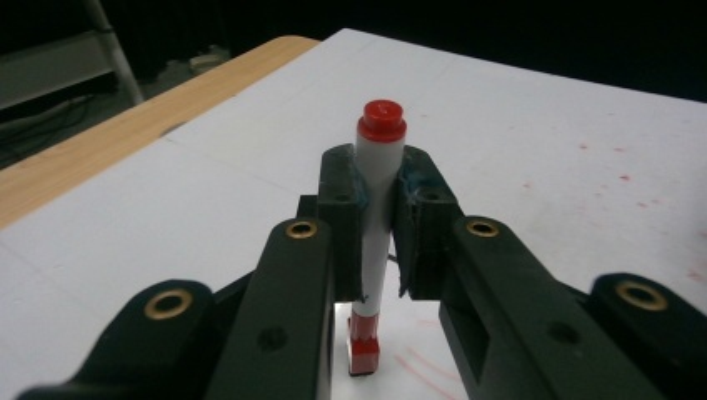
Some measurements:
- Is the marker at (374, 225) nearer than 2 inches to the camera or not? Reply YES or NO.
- NO
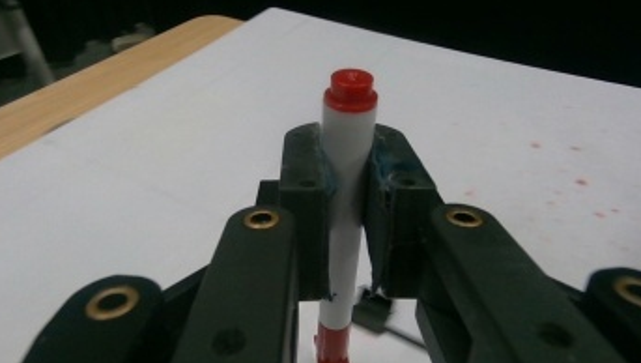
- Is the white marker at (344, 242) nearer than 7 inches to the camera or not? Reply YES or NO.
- YES
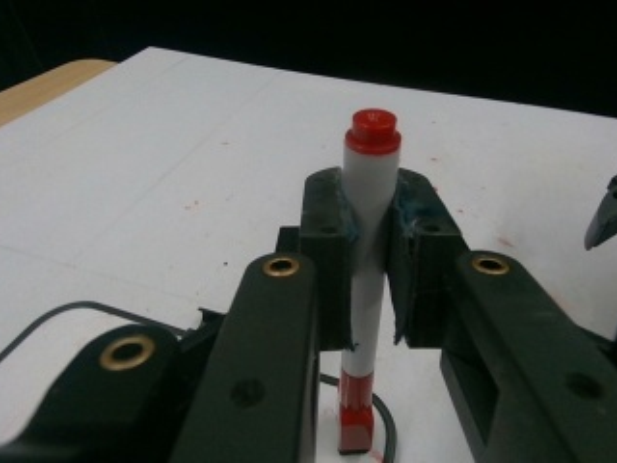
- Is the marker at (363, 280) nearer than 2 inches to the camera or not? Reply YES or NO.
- NO
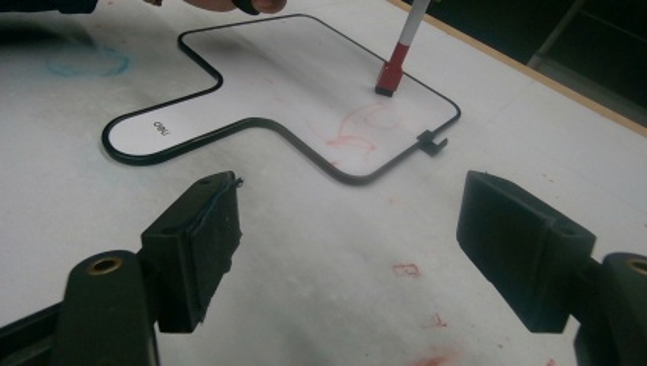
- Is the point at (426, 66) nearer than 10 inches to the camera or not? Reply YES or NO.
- NO
